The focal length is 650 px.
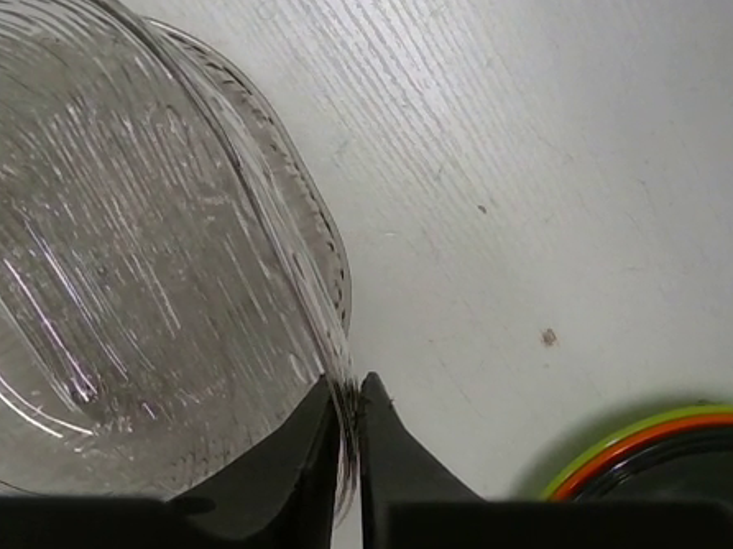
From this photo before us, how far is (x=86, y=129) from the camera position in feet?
0.642

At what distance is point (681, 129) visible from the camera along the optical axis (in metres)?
0.224

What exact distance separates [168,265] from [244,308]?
2.7 cm

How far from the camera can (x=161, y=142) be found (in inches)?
7.78

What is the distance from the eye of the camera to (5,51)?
0.192 metres

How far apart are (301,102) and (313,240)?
0.044 meters

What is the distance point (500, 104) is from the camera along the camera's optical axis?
0.705 feet

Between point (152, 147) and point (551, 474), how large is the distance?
0.189 metres

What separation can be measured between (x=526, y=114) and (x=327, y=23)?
7.1 cm

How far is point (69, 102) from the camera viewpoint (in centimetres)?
19.4

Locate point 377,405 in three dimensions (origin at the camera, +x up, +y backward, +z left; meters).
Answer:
(-0.025, -0.120, -0.002)

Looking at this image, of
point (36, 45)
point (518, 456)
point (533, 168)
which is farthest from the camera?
point (518, 456)

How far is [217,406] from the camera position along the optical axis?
0.218 metres

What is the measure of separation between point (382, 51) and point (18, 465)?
0.607 feet

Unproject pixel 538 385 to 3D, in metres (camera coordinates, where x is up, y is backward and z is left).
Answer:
(-0.042, -0.240, -0.065)

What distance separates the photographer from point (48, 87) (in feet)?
0.636

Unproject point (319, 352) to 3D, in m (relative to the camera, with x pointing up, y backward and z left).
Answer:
(-0.026, -0.216, 0.016)

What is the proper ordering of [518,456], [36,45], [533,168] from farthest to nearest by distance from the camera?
[518,456]
[533,168]
[36,45]

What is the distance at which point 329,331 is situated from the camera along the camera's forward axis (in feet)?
0.724

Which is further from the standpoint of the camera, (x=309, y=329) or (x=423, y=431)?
(x=423, y=431)

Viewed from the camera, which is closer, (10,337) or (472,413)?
(10,337)

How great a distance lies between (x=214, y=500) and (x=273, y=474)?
0.012 m

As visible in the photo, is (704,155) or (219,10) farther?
(704,155)
